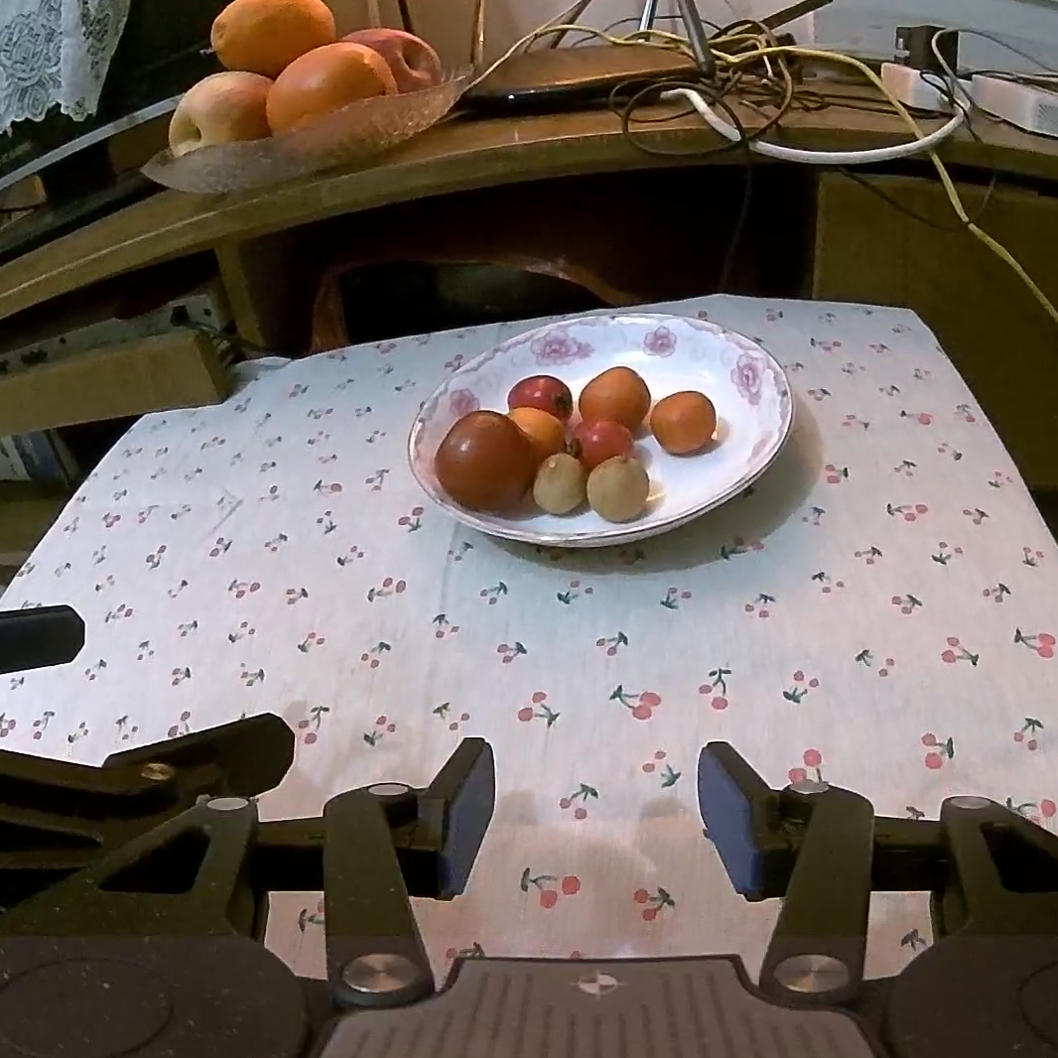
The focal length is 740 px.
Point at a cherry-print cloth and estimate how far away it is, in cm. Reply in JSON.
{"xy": [880, 621], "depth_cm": 27.5}
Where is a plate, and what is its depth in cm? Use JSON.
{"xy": [676, 352], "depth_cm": 39.4}
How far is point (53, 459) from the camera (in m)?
0.66
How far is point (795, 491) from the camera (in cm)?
33.5
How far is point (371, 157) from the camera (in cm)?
41.1
